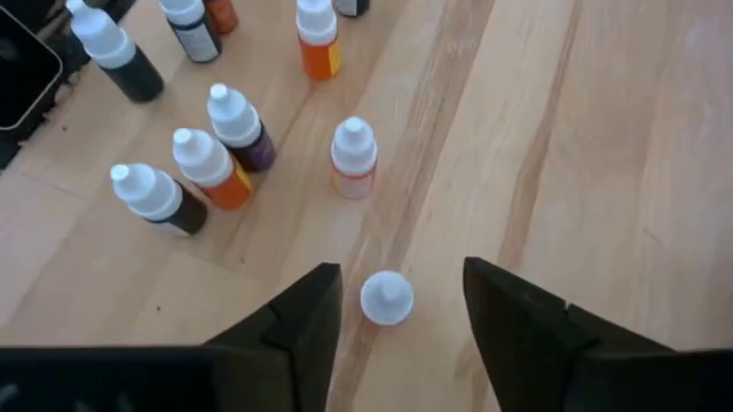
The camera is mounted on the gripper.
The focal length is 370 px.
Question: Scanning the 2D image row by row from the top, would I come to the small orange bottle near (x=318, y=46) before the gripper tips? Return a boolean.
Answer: True.

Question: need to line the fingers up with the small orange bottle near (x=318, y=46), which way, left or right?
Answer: I'm going with left.

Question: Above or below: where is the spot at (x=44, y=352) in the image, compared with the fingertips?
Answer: The spot at (x=44, y=352) appears below the fingertips in the image.

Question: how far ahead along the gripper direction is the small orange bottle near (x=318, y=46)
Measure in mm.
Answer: 84mm ahead.

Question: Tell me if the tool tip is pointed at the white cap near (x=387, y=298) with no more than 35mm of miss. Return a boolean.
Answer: True

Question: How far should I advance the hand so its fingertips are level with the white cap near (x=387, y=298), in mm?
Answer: 15mm forward.

